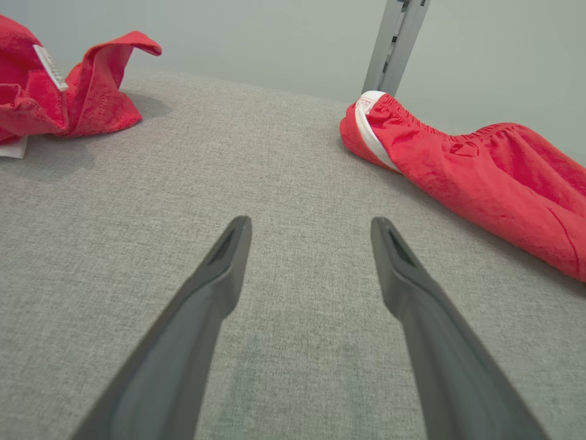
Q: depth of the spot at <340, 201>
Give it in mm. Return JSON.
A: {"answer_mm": 223}
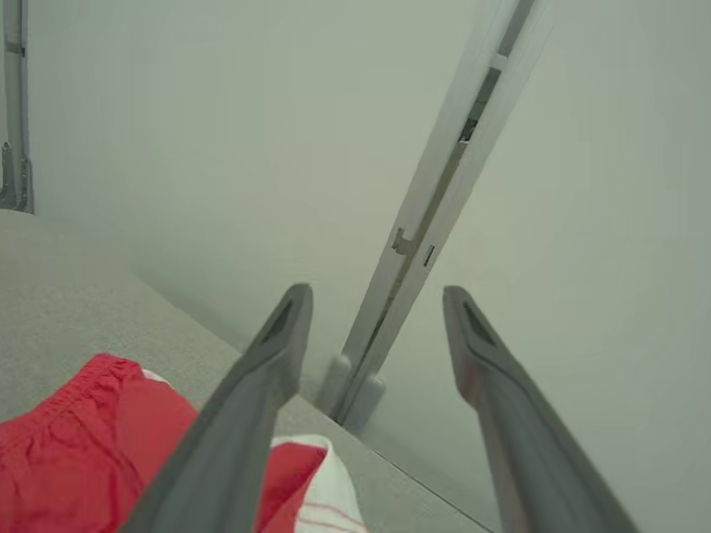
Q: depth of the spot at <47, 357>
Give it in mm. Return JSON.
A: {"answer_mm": 327}
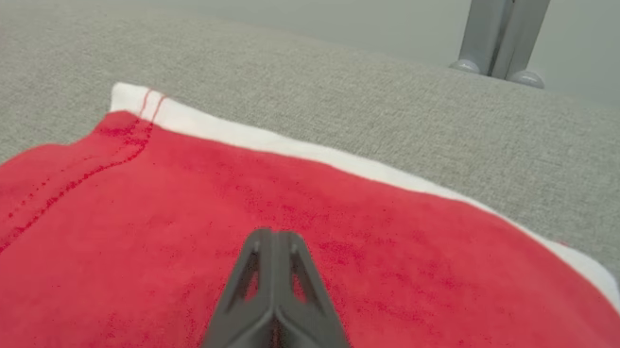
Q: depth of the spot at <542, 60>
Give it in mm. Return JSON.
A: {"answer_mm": 547}
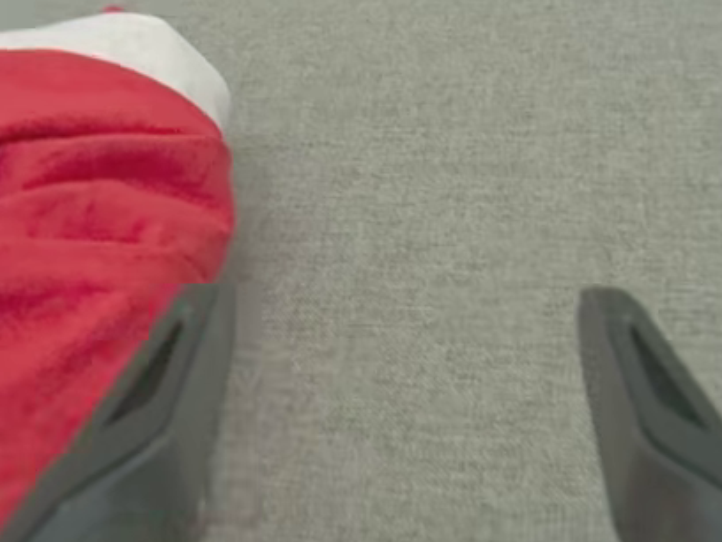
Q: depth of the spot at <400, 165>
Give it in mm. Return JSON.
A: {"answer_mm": 220}
